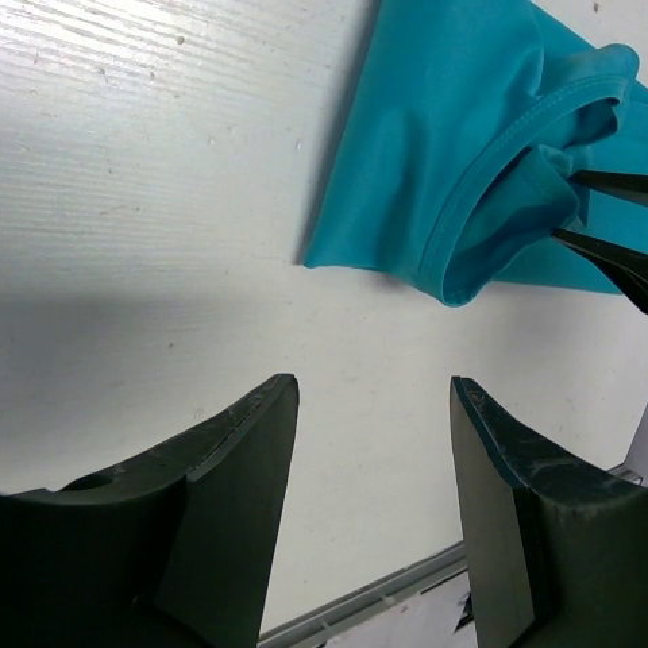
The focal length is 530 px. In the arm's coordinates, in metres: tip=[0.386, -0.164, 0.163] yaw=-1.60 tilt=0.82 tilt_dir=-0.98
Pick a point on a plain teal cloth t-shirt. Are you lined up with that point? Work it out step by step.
Plain teal cloth t-shirt: at (483, 104)
Spot straight below the gripper: (177, 263)
Gap right in the picture ≈ 0.154 m
Gap up in the picture ≈ 0.066 m
Picture right, in the arm's axes = (cos(yaw), sin(yaw)) = (cos(-1.60), sin(-1.60)) = (-0.029, -1.000)
Picture up, in the arm's axes = (-sin(yaw), cos(yaw)) = (1.000, -0.029)
Move = gap right · picture right + gap up · picture up = 0.154 · (-0.029, -1.000) + 0.066 · (1.000, -0.029) = (0.062, -0.156) m
New position = tip + move = (0.386, -0.164) + (0.062, -0.156) = (0.448, -0.320) m
Distance to move = √(0.062² + (-0.156)²) = 0.168 m
Lined up (within 0.02 m)? 0.168 ≥ 0.02, so no
